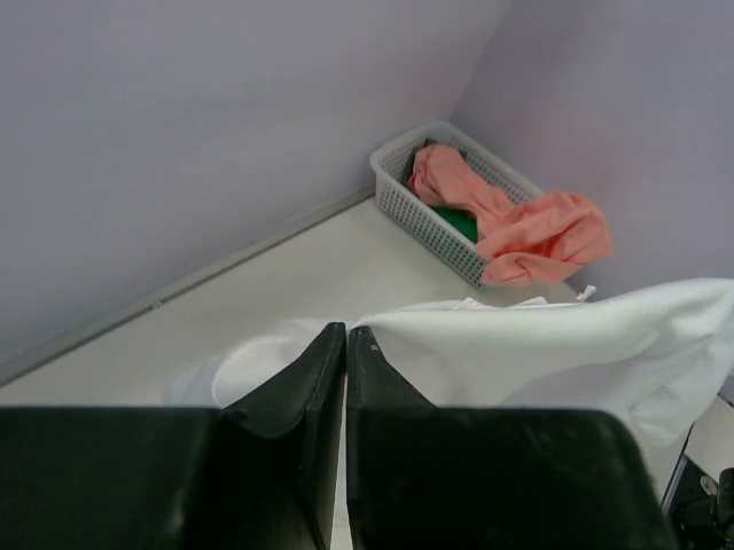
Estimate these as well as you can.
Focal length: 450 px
the surface at (462, 186) rearward offset from the surface at (137, 99) ... 40.1 cm
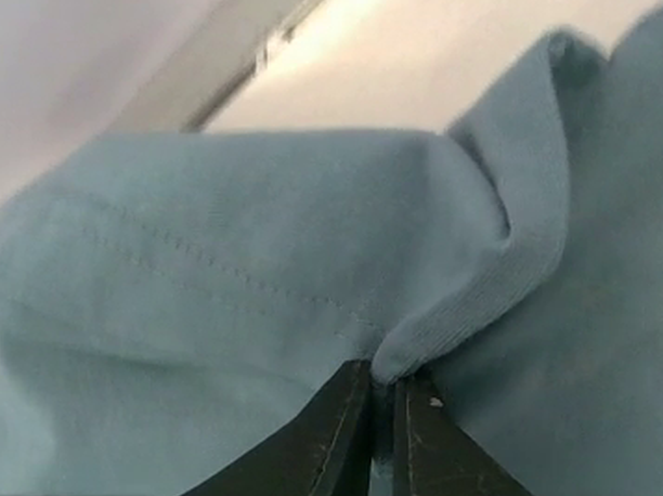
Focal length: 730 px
the surface at (160, 123) rearward offset from the surface at (34, 283) ... 5.5 cm
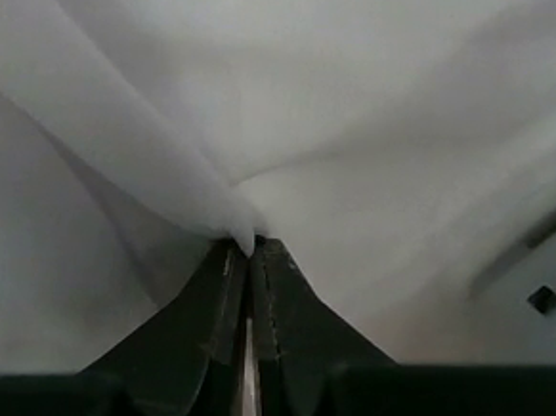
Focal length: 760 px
the surface at (474, 67) rearward offset from the surface at (287, 376) ... 7.4 cm
